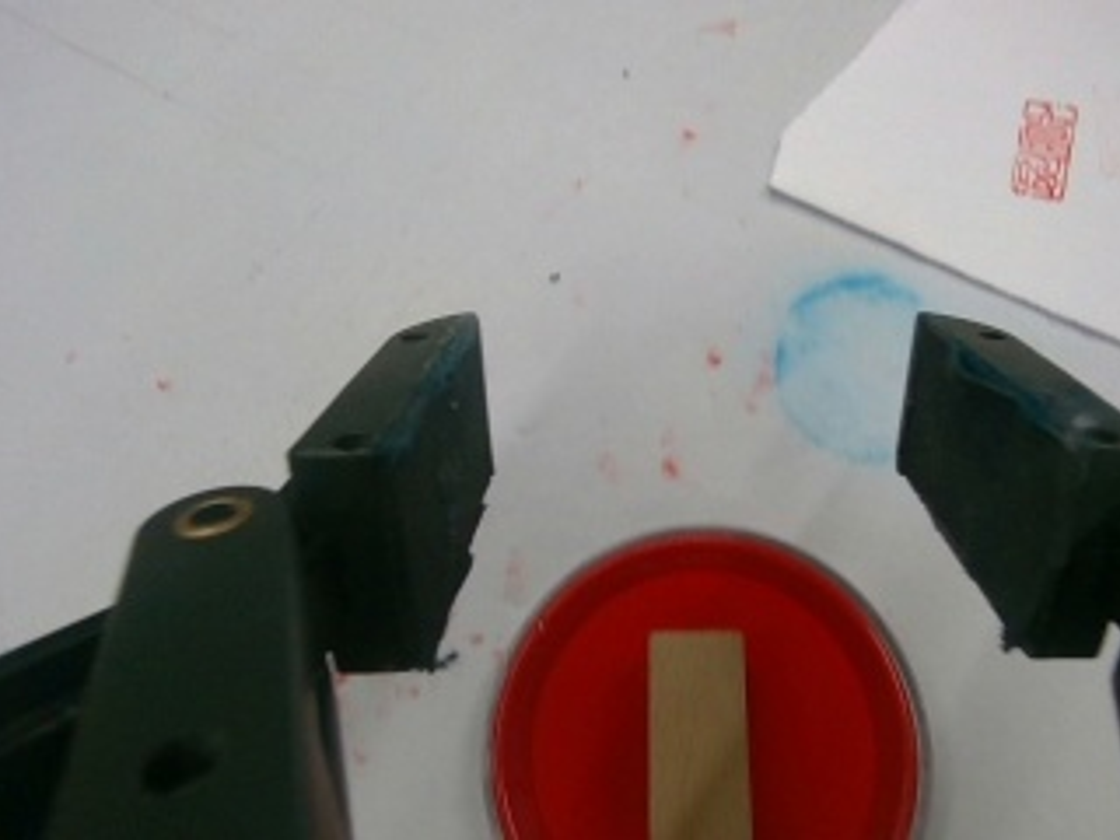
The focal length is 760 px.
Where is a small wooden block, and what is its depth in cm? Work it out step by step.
Location: (698, 656)
Opposite edges: (649, 735), (747, 735)
Apparent span = 747 − 649 = 98 px
True span ≈ 1.5 cm
Distance from the camera = focal length × true span ÷ apparent span = 760 × 1.5 ÷ 98 = 11.6 cm
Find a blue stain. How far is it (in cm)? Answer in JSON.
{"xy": [852, 320], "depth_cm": 18.3}
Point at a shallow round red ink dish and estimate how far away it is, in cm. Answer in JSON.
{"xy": [834, 726], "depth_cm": 13.5}
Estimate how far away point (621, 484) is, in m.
0.17
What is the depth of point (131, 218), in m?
0.22
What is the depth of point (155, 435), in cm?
19.2
